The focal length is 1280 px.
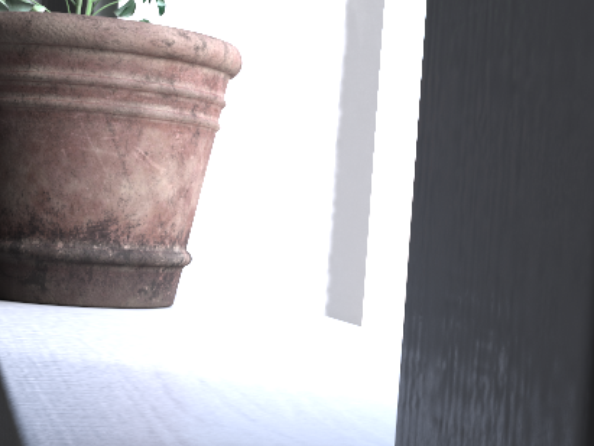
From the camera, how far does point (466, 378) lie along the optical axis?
0.50 metres

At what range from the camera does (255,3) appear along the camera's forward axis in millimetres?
2108

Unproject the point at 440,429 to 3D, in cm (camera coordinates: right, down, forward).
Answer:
(6, 9, 53)

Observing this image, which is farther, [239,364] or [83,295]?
[83,295]

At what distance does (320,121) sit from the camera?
84.2 inches

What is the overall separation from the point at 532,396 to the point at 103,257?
1156 millimetres

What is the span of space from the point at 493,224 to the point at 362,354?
73 cm

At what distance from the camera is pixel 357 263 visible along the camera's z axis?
7.09 feet

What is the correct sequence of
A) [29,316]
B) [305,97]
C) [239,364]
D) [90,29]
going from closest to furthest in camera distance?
[239,364] → [29,316] → [90,29] → [305,97]

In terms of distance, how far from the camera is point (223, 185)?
2098mm

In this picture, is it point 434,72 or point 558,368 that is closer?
point 558,368

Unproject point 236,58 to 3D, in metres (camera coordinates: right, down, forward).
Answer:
(-0.08, -0.21, 1.64)

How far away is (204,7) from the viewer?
6.84 ft

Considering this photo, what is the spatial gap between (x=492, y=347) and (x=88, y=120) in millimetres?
1111

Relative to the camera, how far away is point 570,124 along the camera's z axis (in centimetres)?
43

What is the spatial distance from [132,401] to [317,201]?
1.36m

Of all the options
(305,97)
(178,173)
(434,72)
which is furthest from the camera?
(305,97)

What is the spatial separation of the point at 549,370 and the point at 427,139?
160 mm

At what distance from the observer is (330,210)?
7.04 ft

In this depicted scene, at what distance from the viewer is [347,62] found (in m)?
2.15

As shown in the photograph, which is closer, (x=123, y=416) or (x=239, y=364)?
(x=123, y=416)

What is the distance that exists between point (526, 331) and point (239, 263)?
166 centimetres

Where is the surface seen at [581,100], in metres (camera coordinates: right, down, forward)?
(0.10, -0.04, 0.43)
